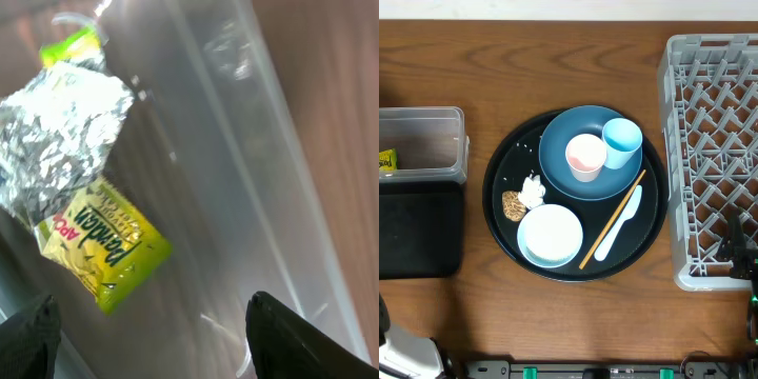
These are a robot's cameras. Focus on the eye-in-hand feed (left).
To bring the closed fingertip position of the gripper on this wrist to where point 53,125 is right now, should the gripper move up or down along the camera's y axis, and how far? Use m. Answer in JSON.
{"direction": "up", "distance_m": 0.065}

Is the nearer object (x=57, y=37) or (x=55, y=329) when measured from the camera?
(x=55, y=329)

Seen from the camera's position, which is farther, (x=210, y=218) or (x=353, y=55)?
(x=353, y=55)

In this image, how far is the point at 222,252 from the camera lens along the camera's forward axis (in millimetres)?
251

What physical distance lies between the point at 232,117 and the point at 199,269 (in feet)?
0.357

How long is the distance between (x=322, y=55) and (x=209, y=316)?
0.218m

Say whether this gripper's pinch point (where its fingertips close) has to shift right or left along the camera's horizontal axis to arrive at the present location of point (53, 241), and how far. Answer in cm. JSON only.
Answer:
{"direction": "left", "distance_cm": 6.1}

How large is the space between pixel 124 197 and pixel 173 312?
0.293 ft

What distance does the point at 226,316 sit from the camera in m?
0.260

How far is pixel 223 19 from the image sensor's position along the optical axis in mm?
231

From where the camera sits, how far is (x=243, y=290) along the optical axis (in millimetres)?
264

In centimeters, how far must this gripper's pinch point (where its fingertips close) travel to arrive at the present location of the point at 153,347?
15.8

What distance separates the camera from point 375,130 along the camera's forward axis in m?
0.316

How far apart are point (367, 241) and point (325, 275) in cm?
5.7

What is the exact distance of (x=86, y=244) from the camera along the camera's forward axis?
0.621 feet

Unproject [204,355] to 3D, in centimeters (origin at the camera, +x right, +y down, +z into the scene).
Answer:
(1.1, 12.3, 25.5)

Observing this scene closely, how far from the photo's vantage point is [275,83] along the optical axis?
25.8 cm

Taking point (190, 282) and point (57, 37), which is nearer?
point (57, 37)

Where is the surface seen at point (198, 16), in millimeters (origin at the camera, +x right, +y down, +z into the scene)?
(5, -112, 222)

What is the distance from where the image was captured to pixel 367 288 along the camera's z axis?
338mm

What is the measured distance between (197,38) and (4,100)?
126 mm

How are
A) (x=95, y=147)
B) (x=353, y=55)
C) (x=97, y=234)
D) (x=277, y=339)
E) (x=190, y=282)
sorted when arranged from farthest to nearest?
(x=353, y=55), (x=190, y=282), (x=97, y=234), (x=95, y=147), (x=277, y=339)

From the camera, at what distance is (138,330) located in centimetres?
22.6

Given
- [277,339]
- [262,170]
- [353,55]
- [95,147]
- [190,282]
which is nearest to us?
[277,339]

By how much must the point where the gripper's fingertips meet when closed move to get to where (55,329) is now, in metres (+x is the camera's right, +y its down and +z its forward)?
(-0.027, 0.005, -0.003)

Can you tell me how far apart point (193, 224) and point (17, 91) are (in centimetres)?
13.7

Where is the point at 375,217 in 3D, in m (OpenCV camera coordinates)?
(0.169, 0.026, 0.330)
